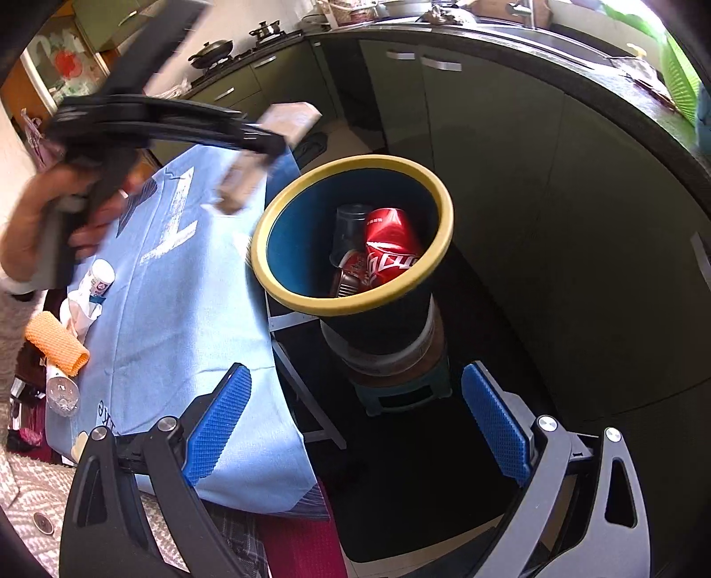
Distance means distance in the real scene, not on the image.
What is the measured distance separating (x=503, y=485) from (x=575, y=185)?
75.9 centimetres

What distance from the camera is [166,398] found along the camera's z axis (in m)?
0.184

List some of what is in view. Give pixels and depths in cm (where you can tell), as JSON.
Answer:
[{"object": "red can", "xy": [390, 249], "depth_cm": 31.3}, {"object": "clear plastic cup", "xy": [349, 227]}]

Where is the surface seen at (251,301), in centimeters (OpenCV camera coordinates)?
(-10.5, 0.8, 27.7)

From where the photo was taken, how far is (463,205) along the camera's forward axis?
27.00 inches

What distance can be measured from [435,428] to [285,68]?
1993 mm

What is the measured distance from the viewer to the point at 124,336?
242 mm

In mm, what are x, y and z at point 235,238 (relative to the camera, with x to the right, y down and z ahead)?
(-137, -65, 299)

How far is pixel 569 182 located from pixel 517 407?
39.0 centimetres

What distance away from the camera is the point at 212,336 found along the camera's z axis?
21.7 centimetres

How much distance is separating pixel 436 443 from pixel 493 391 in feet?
2.420

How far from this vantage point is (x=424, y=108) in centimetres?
58.0

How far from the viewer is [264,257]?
0.301m

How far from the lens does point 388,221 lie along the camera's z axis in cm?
32.7

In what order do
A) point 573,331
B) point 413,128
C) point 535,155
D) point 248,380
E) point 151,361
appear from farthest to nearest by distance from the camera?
1. point 413,128
2. point 573,331
3. point 535,155
4. point 151,361
5. point 248,380

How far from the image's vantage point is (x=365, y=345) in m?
0.448

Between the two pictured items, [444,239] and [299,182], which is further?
[299,182]

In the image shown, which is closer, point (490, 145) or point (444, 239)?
point (444, 239)
